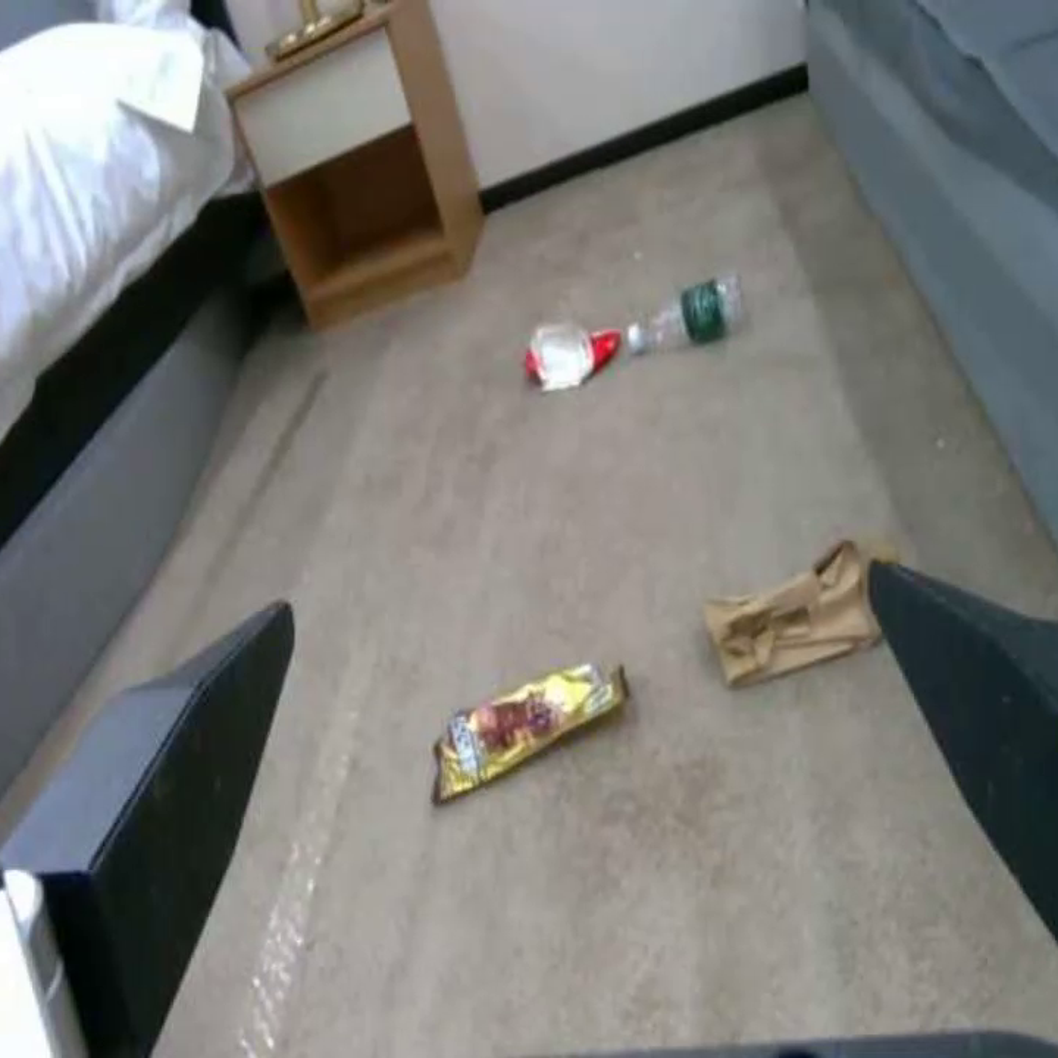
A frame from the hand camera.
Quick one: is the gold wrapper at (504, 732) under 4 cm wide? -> Nope
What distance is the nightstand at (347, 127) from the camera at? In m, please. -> 1.545 m
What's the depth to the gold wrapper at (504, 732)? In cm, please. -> 72.8 cm
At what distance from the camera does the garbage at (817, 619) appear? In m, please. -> 0.662 m
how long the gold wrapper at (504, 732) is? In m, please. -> 0.198 m
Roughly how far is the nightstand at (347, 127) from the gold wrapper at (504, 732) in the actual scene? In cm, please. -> 119.3 cm
